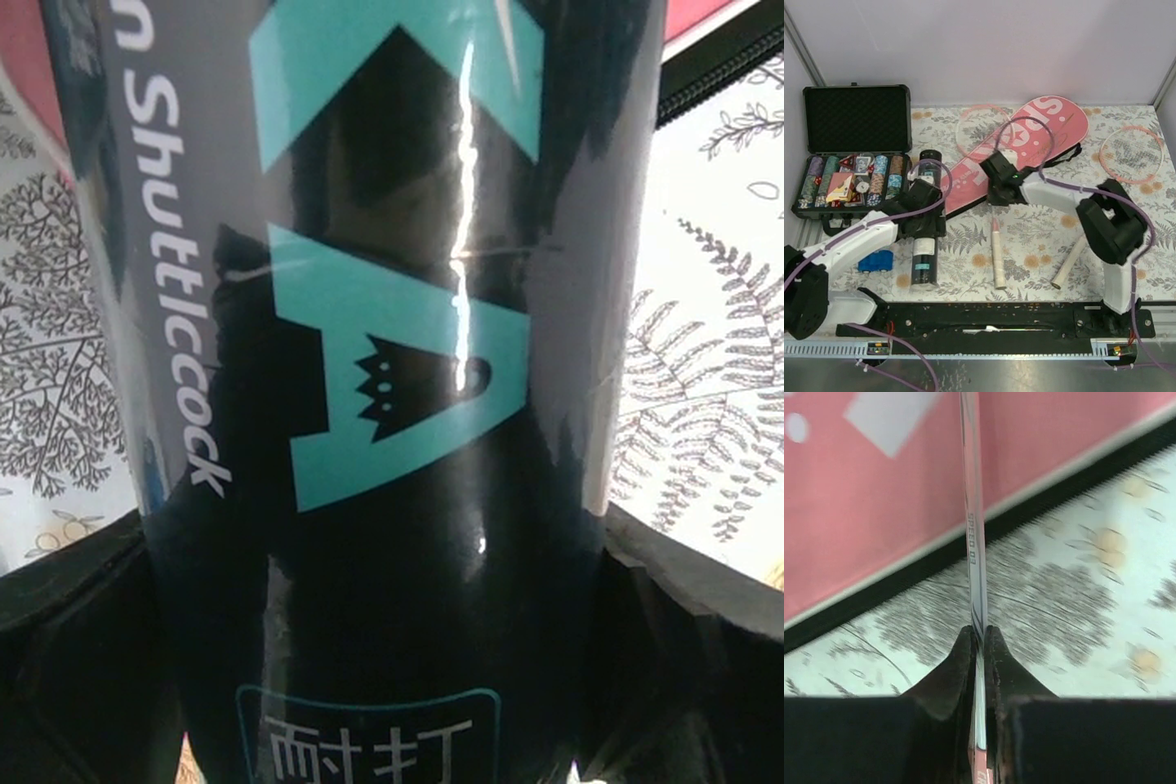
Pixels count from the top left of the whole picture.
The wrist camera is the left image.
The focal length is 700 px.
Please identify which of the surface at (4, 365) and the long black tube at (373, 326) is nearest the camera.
the long black tube at (373, 326)
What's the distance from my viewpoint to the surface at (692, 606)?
7.7 cm
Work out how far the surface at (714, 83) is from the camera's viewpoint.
16.3 cm
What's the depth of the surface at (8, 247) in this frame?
17.1 cm
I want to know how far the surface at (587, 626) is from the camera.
7.1 cm
